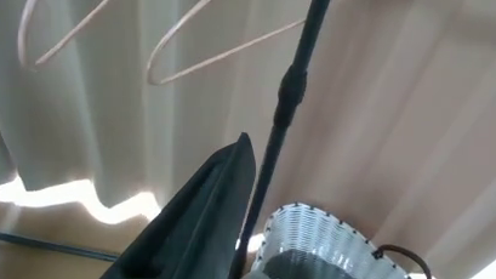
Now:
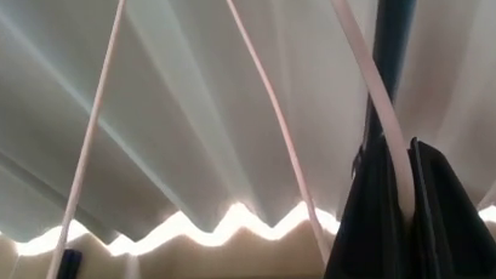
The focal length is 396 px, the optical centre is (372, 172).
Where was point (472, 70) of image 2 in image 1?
[380, 107]
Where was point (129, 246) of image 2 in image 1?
[18, 194]
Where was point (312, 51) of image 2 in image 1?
[265, 44]
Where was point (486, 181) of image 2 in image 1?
[379, 224]
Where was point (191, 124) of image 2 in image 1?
[144, 78]
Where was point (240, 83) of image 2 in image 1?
[201, 53]
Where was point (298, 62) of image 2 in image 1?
[253, 50]
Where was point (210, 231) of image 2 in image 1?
[111, 204]
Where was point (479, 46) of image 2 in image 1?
[388, 87]
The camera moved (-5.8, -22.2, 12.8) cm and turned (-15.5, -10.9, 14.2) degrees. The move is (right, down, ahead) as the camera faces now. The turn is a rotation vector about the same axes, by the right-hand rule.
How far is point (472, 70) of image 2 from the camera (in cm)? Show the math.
Match in image 1: (380, 107)
Lens distortion: small
Corrected for the turn = (380, 107) rotated by (15.5, 10.9, -14.2) degrees = (428, -23)
Shift in y = -23 − 70 = -93 px
Pixels from centre = -23 − 172 = -195 px
Depth = (focal length × move down − pixels from centre × move ahead) ÷ shift = (396 × (-22.2) − (-195) × 12.8) ÷ (-93) = (-8791.2 − (-2496)) ÷ (-93) = -6295.2 ÷ (-93) = 67.7 cm
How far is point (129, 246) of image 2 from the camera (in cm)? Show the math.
Match in image 1: (18, 194)
Lens distortion: too large to triangulate
Depth by eye ≈ 100.3 cm
